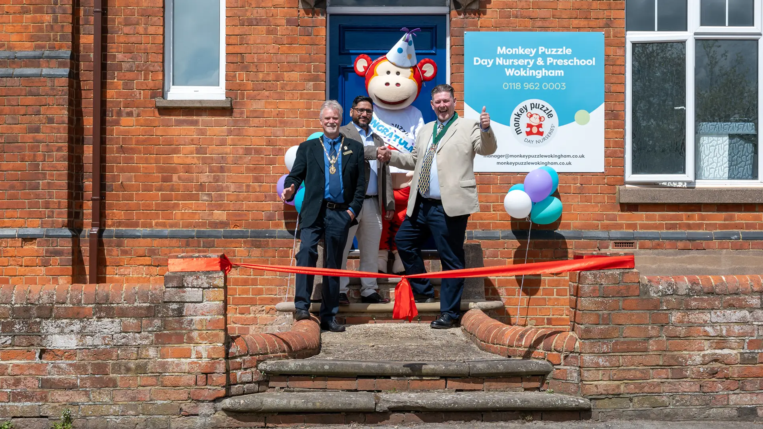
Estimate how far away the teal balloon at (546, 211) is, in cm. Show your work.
Endpoints: (530, 211), (562, 210)
Physical size ≈ 31.3 cm
Apparent size = √((562 − 530)² + (211 − 210)²) = 32 px
Focal length ≈ 750 px
Distance = focal length × physical size / apparent size = 750 × 31.3 / 32 = 733.6 cm
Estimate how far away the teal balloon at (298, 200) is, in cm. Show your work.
Endpoints: (302, 187), (296, 211)
Physical size ≈ 23.8 cm
Apparent size = √((302 − 296)² + (211 − 187)²) = 25 px
Distance = focal length × physical size / apparent size = 750 × 23.8 / 25 = 714.0 cm
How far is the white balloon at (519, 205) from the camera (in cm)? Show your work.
Endpoints: (517, 189), (517, 218)
Physical size ≈ 28.1 cm
Apparent size = 218 − 189 = 29 px
Distance = focal length × physical size / apparent size = 750 × 28.1 / 29 = 726.7 cm
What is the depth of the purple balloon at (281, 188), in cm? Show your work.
Endpoints: (284, 174), (291, 205)
Physical size ≈ 31.9 cm
Apparent size = √((291 − 284)² + (205 − 174)²) = 32 px
Distance = focal length × physical size / apparent size = 750 × 31.9 / 32 = 747.7 cm
